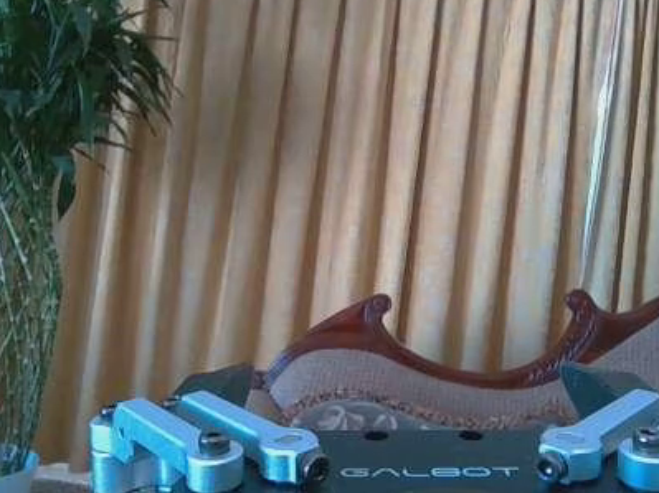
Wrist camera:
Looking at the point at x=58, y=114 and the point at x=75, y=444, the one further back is the point at x=75, y=444.
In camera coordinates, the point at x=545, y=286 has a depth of 2.25 meters.
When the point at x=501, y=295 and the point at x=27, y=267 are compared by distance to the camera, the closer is the point at x=27, y=267.
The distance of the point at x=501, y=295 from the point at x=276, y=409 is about 1.02 meters.
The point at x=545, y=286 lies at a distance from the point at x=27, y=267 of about 1.63 meters.
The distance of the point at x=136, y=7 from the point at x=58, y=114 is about 0.83 meters.
